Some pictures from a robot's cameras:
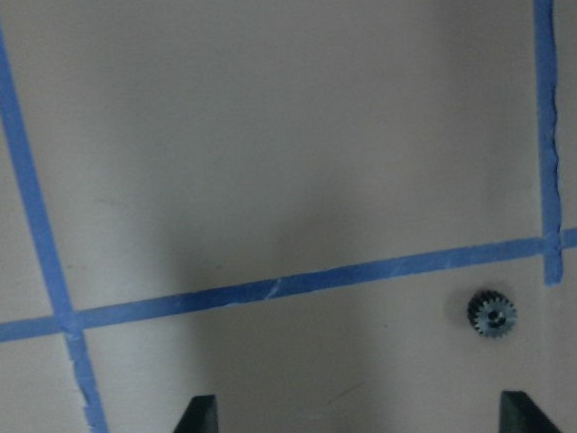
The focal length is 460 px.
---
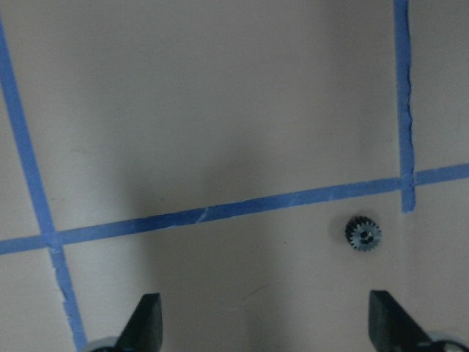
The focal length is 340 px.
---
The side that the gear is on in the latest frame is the right.
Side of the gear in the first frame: right.
